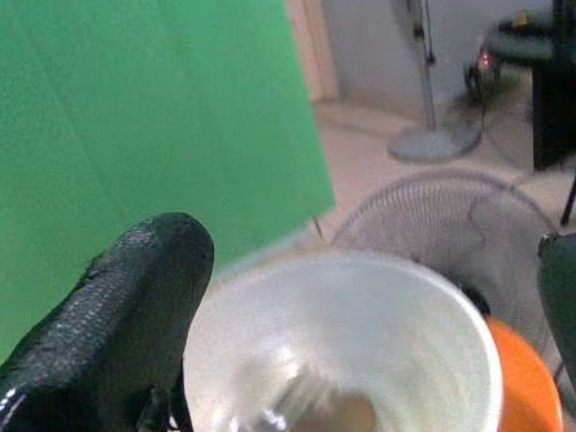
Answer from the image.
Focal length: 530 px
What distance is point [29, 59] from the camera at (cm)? 33.0
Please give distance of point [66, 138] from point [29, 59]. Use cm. 5.2
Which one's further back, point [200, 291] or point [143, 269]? point [200, 291]
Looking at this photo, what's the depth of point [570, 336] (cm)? 8.7
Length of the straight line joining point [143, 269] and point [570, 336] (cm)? 7.1
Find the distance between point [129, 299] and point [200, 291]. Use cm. 2.9
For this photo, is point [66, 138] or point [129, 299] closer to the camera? point [129, 299]
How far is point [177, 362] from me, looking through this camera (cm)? 8.6
